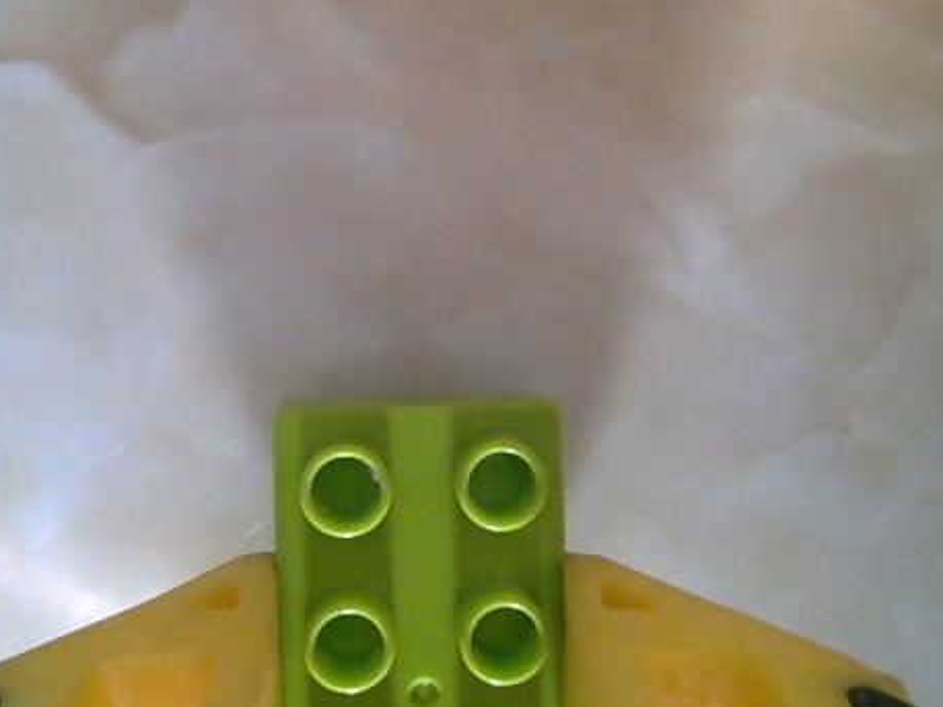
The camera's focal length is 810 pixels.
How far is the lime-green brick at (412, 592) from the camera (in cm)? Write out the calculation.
True span: about 2.9 cm
Edge pixels: (281, 592), (561, 592)
Apparent span = 561 - 281 = 280 px
Distance from the camera = focal length * true span / apparent span = 810 * 2.9 / 280 = 8.4 cm
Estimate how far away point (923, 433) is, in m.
0.10
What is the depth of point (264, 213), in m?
0.10
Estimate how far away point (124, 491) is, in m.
0.10
